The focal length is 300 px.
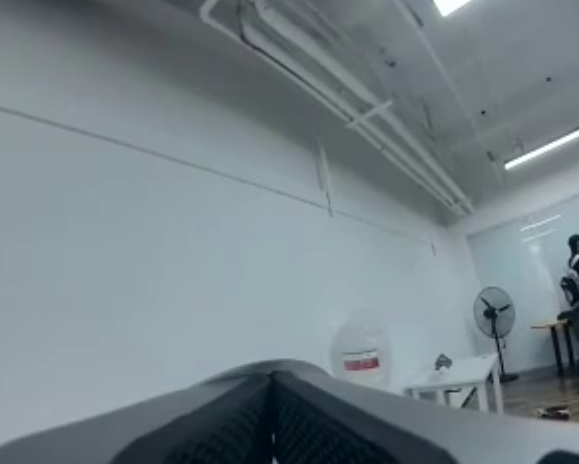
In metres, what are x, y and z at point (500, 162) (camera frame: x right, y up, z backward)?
(3.467, 1.097, -4.369)

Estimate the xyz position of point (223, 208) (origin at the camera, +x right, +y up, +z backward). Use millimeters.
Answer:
(-325, 118, -1458)

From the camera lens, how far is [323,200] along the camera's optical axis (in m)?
2.18

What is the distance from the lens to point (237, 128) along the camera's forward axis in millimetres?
1740

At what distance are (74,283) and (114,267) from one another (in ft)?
0.50

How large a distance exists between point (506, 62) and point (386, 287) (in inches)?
118.99

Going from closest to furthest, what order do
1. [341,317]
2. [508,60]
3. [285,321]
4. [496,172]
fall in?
[285,321], [341,317], [508,60], [496,172]

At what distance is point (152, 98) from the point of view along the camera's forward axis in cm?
133.3

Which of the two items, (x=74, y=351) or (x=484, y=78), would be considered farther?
(x=484, y=78)

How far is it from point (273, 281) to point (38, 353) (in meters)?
1.08

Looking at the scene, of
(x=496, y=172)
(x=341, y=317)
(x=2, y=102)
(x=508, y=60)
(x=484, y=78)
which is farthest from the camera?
(x=496, y=172)

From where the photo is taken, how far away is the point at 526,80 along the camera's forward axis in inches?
124.01

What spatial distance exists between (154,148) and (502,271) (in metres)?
5.17

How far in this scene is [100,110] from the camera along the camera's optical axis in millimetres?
1097

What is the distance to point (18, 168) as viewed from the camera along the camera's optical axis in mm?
791

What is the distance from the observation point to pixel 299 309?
1.62 m

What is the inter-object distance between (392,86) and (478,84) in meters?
1.18

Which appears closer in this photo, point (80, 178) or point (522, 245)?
point (80, 178)

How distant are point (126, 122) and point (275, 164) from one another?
964 mm

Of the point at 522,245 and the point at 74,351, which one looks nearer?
the point at 74,351

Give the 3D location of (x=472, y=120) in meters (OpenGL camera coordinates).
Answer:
(2.007, 1.183, -2.914)

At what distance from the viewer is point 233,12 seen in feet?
4.71

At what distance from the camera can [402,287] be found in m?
2.73
